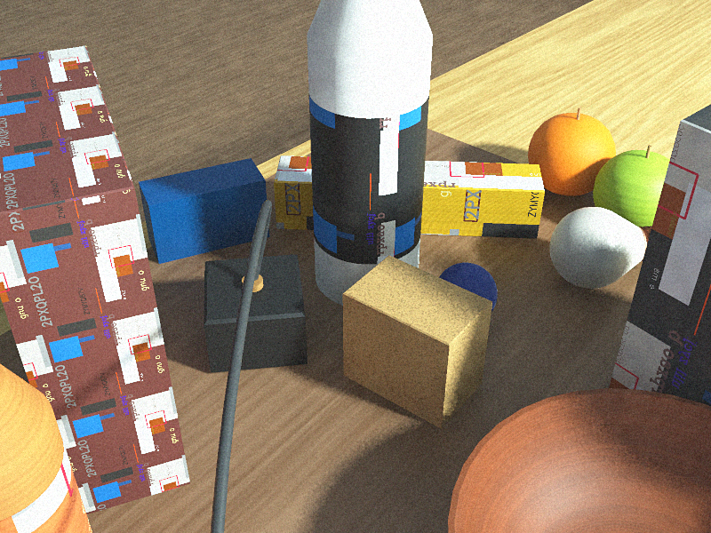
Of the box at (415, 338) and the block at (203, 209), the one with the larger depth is the block.
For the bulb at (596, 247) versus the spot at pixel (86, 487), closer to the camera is the spot at pixel (86, 487).
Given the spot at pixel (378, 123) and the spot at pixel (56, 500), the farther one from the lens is the spot at pixel (378, 123).
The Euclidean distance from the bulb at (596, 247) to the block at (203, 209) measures 0.28 meters.
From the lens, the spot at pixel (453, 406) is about 0.51 meters away.
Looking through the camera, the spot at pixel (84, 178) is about 0.36 meters away.
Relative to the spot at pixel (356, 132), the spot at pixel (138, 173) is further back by 1.61 meters.
